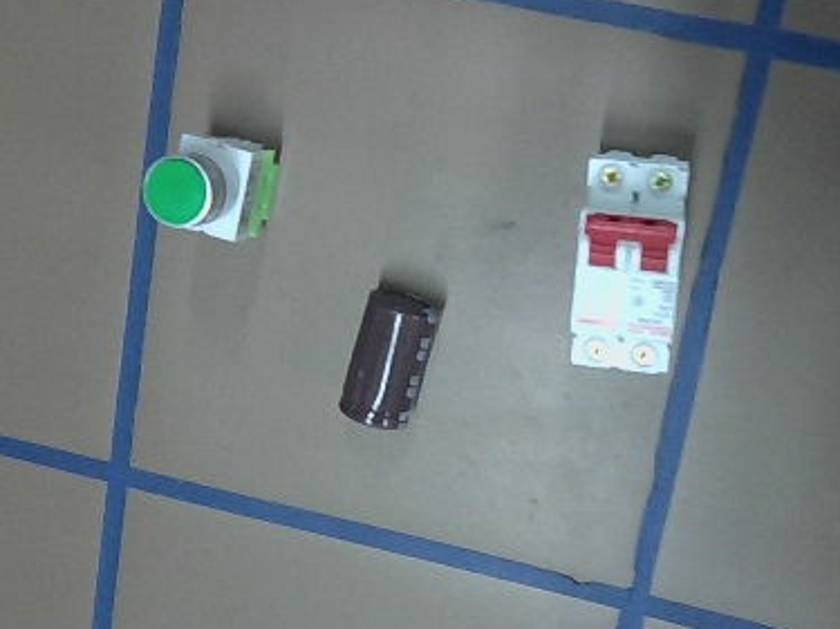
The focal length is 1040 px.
Width-wise, the white circuit breaker at (635, 216) comes in at 3.9 cm.
From the look of it, the white circuit breaker at (635, 216) is 38.9 cm from the camera.
